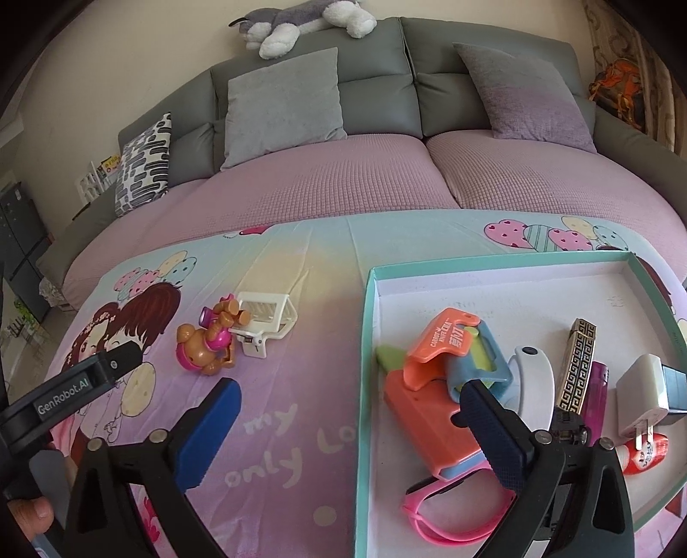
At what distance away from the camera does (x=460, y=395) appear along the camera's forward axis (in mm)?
102

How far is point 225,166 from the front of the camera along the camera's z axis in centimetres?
68.4

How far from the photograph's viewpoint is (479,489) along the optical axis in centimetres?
10.8

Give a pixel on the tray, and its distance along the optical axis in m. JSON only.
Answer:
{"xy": [364, 344], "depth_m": 0.161}

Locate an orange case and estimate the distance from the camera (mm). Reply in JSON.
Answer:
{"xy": [430, 412], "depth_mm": 118}

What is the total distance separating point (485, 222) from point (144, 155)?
1.183 m

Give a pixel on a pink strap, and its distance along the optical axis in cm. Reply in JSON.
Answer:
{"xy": [451, 520], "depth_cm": 10.0}

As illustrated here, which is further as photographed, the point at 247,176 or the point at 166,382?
the point at 247,176

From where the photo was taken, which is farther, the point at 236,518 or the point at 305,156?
the point at 305,156

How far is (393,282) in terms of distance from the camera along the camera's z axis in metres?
0.209

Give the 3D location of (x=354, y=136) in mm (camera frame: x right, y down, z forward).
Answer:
(18, -496, 672)

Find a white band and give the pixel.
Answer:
[532, 386]

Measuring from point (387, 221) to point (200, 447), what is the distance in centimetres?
29.2

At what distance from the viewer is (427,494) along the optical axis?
0.331 ft

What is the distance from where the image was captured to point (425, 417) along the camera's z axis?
0.116 meters

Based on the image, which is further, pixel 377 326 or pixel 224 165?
pixel 224 165

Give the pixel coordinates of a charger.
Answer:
(639, 395)

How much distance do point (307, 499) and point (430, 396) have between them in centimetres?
9.9

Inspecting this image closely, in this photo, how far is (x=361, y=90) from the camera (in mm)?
650

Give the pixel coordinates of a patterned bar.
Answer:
(577, 365)

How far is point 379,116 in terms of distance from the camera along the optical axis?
67.7 centimetres

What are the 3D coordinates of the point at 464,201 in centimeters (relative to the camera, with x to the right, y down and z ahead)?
(19.0, -16.7, 38.0)

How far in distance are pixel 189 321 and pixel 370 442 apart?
0.222 m
